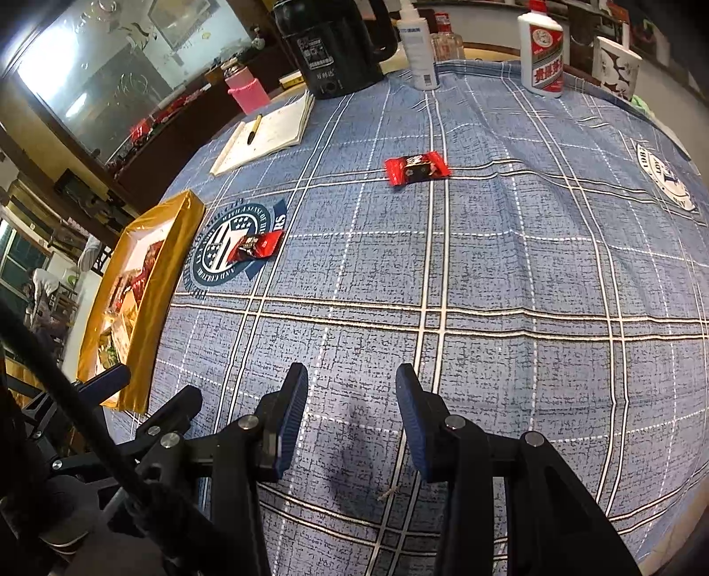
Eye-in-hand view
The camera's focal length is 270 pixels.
* **distance from camera to the spot at (274, 448):** 7.1 cm
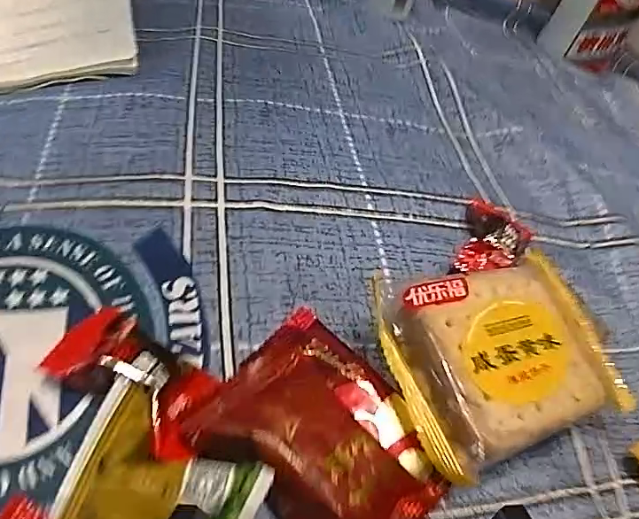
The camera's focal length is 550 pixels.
* **distance from camera to the spot at (3, 267):** 19.0 cm
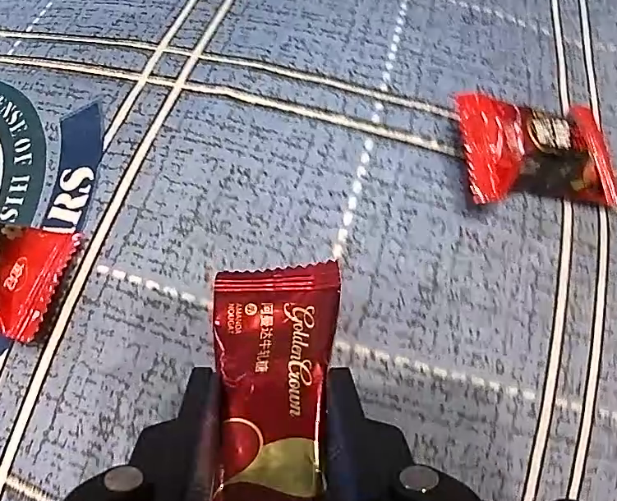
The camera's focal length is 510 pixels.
* **distance from camera to the spot at (60, 435):** 11.9 cm
